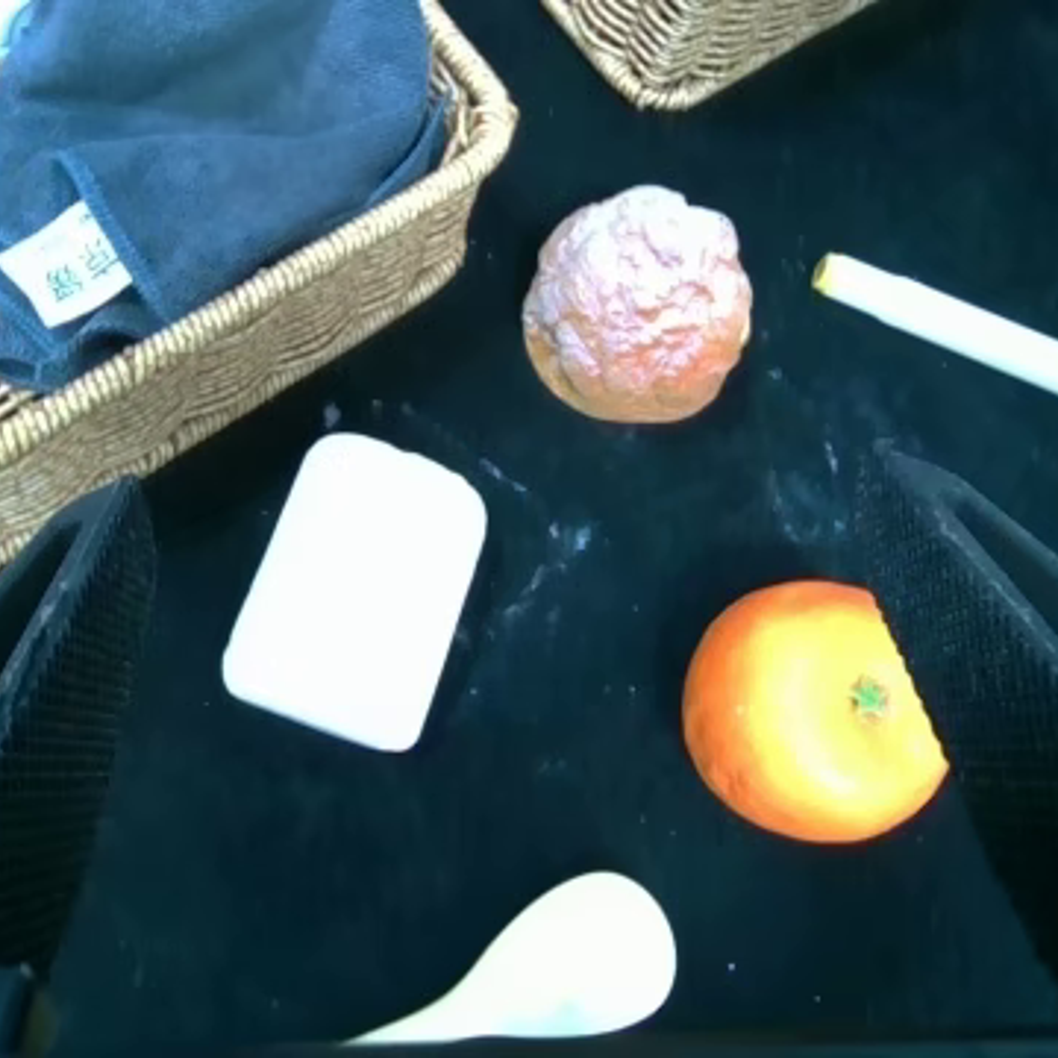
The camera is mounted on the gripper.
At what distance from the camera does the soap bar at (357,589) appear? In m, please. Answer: That's 0.273 m.
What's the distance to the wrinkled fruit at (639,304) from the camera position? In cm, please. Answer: Its depth is about 28.4 cm.
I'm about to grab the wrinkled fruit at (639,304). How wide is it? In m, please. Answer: That'd be about 0.071 m.
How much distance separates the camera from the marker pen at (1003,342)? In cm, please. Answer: It's 35.2 cm away.
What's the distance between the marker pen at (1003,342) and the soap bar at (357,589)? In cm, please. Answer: It comes to 26.3 cm.
